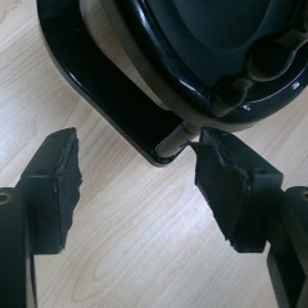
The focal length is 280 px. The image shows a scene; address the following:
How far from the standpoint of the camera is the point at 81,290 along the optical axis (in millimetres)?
203

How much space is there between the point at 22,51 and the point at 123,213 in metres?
0.168

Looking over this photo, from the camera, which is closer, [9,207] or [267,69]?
[9,207]

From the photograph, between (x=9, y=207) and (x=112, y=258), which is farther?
(x=112, y=258)

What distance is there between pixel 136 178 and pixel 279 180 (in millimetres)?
163

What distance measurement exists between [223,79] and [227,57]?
2.4 centimetres

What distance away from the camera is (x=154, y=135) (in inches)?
9.35

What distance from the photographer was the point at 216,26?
0.153 metres

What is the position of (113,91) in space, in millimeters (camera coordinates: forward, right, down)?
(240, -36, -54)

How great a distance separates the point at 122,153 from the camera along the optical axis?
0.238 metres

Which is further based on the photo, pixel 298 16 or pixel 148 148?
pixel 148 148

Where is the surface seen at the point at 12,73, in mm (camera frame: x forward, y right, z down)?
(229, -124, -70)

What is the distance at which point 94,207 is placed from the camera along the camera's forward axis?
8.68 inches

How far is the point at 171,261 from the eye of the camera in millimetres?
227

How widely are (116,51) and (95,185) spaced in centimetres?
12.9

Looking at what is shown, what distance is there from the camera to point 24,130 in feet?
0.723

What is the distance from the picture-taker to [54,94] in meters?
0.234
